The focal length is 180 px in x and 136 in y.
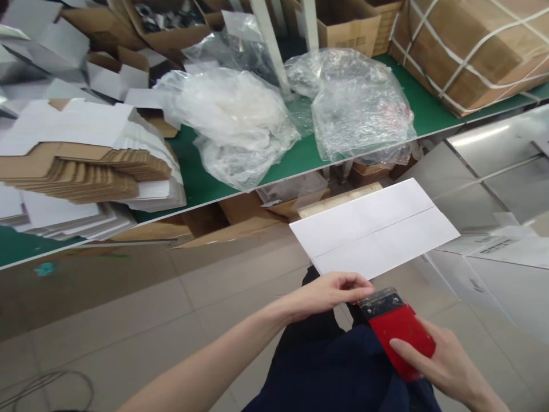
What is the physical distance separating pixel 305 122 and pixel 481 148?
731 millimetres

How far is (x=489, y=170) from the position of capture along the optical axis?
448 millimetres

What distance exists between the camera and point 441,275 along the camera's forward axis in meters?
0.740

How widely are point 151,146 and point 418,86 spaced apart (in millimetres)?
1010

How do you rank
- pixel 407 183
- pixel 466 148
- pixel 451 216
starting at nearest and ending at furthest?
1. pixel 407 183
2. pixel 466 148
3. pixel 451 216

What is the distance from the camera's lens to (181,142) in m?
0.788

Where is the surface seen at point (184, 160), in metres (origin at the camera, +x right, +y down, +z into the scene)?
(-0.275, -0.205, 0.779)

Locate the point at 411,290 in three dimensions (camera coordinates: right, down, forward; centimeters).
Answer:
(90.9, 79.4, 99.9)

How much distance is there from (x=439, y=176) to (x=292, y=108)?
74.8cm

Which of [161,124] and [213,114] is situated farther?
[161,124]

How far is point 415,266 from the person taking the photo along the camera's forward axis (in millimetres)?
904

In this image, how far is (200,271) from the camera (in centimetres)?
150.7

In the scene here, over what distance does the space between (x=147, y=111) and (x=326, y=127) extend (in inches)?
21.89

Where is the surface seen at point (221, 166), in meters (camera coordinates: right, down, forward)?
(-0.133, -0.148, 0.605)

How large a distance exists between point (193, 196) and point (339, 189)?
1012 mm

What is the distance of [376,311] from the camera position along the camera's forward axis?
243 mm

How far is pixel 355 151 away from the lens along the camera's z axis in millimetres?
584

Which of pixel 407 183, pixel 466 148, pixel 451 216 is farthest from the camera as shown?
pixel 451 216

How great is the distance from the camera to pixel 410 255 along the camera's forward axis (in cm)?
40.8

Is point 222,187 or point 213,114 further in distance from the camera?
point 222,187

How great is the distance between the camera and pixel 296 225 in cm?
52.1

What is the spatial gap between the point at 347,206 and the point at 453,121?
2.371ft
